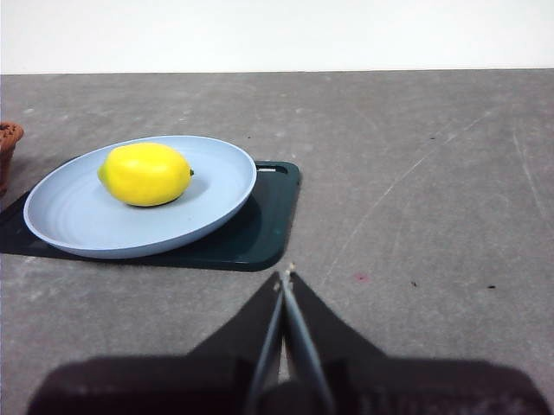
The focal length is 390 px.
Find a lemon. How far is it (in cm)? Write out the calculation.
Position in the image: (145, 175)
Opposite edges: (140, 142), (150, 205)
Apparent size = sqrt((150 - 140)^2 + (205 - 142)^2) = 64 px
Real size ≈ 5.7 cm
Distance = focal length * real size / apparent size = 390 * 5.7 / 64 = 34.7 cm
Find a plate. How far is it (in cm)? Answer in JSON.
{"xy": [217, 186], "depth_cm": 37.8}
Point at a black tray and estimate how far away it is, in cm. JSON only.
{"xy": [260, 225], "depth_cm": 33.8}
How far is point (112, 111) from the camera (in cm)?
59.2
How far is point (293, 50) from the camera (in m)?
0.703
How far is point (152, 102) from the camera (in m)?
0.617
